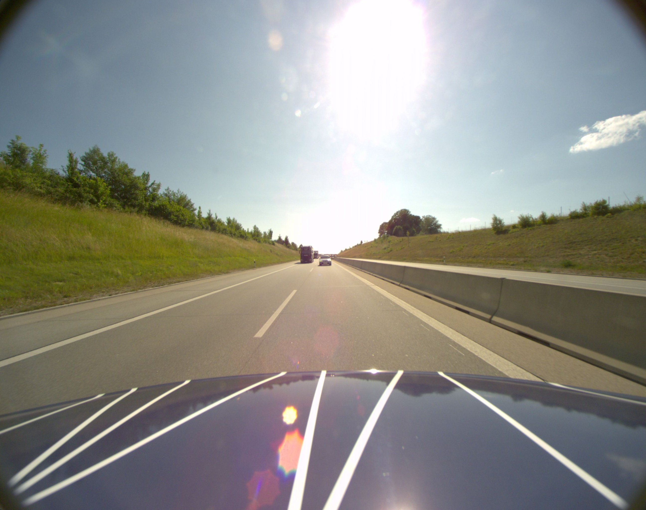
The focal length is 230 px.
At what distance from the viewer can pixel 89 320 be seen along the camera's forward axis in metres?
6.57

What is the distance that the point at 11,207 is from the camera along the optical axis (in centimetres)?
1245

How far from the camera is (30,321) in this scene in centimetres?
666

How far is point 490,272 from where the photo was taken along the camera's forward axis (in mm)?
18537

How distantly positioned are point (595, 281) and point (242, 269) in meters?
28.6

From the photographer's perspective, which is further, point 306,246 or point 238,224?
point 238,224

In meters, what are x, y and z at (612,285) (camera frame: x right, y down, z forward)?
(13.75, 1.34, 10.81)

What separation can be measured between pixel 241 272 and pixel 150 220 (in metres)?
12.3

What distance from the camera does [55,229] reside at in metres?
14.2

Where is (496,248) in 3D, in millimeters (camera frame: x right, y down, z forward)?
(22969, -1214, 30300)

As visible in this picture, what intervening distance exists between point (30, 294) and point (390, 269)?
610 inches

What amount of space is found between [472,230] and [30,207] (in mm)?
61738

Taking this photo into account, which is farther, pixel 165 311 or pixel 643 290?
pixel 643 290

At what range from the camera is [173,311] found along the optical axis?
290 inches

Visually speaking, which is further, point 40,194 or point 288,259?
point 288,259

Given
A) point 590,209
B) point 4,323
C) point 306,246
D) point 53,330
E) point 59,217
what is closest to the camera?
point 53,330

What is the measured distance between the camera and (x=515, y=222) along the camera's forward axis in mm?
38964

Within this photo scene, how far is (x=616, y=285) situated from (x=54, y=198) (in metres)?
36.2

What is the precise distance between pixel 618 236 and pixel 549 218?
12.2 metres

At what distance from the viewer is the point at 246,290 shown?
37.8 ft

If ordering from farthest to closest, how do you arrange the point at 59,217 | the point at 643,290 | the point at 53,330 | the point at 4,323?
the point at 59,217
the point at 643,290
the point at 4,323
the point at 53,330

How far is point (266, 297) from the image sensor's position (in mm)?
9155

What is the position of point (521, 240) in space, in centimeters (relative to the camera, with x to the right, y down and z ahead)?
(2474, -211, 2853)
